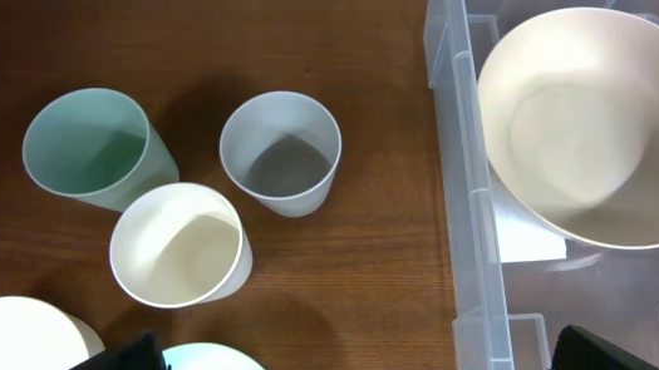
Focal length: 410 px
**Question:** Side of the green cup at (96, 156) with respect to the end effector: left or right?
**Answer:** left

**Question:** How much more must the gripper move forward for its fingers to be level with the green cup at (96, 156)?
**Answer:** 22.4cm

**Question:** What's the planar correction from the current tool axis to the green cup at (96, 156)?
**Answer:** 20.5cm left; 2.9cm down

